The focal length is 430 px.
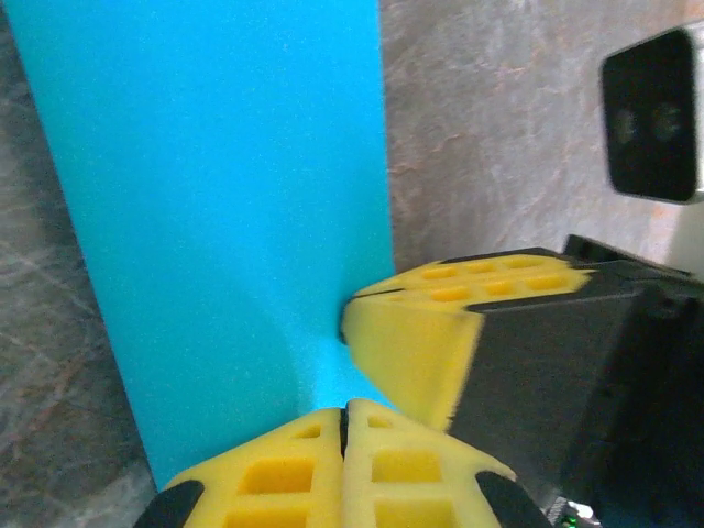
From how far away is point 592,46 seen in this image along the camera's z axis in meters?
0.237

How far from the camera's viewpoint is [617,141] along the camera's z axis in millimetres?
128

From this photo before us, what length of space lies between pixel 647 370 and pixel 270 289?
93 mm

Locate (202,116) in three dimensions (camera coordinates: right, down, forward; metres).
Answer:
(-0.027, -0.028, 0.081)

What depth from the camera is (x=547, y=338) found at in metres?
0.097

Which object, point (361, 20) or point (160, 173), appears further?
point (361, 20)

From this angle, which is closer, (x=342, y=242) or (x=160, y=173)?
(x=160, y=173)

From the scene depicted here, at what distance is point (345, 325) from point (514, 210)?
0.119m

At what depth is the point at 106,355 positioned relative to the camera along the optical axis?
8.0cm

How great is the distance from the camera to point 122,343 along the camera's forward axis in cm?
7.9

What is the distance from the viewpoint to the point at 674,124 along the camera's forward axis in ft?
0.347

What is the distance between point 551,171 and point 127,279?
216 mm

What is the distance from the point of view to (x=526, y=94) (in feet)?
0.616

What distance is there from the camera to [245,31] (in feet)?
0.278

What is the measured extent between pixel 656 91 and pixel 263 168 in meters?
0.101

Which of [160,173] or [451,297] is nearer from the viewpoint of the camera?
[160,173]

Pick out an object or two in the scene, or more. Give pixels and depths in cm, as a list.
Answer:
- paper (219,219): 8.8 cm

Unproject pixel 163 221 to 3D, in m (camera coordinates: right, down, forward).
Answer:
(-0.034, -0.008, 0.079)
